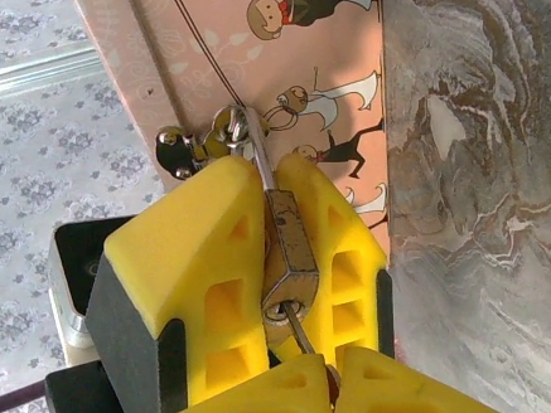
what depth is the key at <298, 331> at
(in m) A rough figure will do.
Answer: It's roughly 0.12 metres from the lens.
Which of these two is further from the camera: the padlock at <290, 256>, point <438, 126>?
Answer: Point <438, 126>, it's more distant.
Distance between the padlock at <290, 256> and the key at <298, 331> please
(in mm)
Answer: Around 20 millimetres.
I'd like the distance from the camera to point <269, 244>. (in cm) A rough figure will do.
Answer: The depth is 12 centimetres.
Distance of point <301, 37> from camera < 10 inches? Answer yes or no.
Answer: yes
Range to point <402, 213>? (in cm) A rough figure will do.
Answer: Estimated at 20 centimetres.
